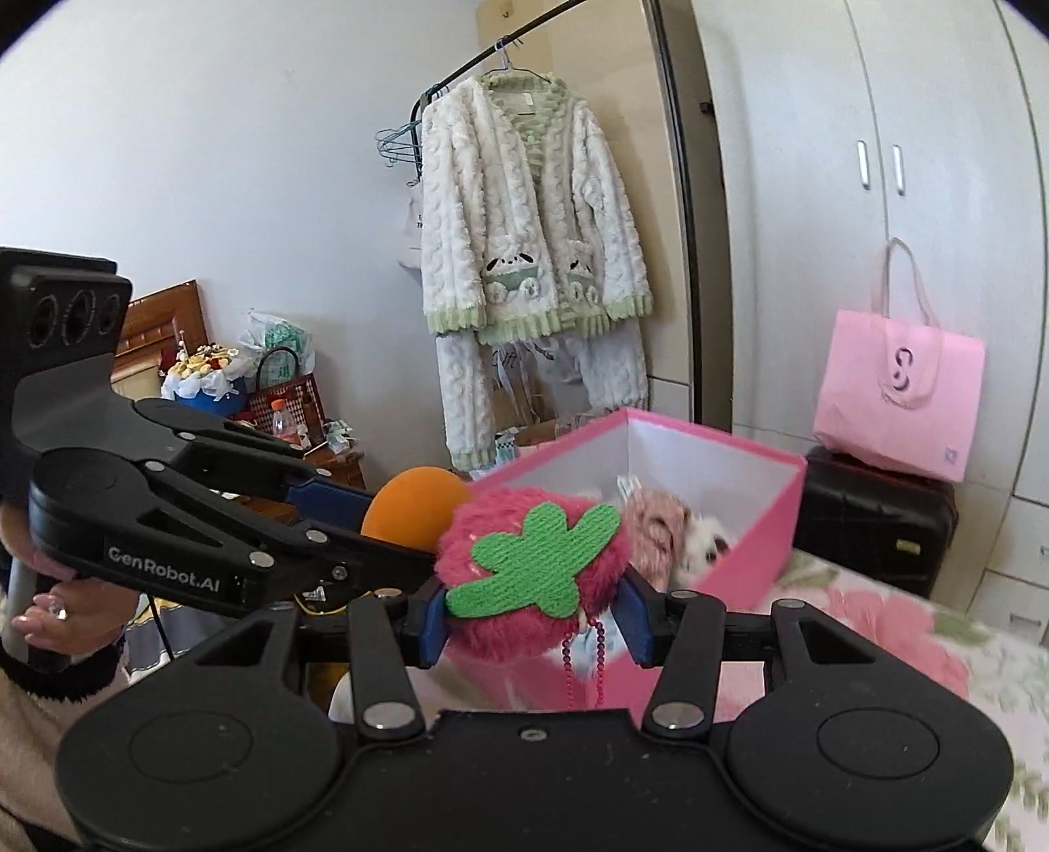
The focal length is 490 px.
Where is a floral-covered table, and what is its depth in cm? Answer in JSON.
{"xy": [918, 630], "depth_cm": 29.8}
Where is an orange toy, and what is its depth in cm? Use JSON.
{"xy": [414, 502], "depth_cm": 17.6}
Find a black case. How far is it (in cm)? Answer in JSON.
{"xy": [879, 518], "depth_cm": 68.2}
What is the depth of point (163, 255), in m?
1.013
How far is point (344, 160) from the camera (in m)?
1.235
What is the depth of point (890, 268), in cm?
68.4
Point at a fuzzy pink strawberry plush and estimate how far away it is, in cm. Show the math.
Position in the image: (532, 577)
Edge pixels: (443, 585), (629, 553)
Size in pixels = sqrt((629 - 443)^2 + (585 - 553)^2) = 189 px
Physical size ≈ 5.2 cm
Depth = focal length * physical size / size in pixels = 490 * 5.2 / 189 = 13.5 cm
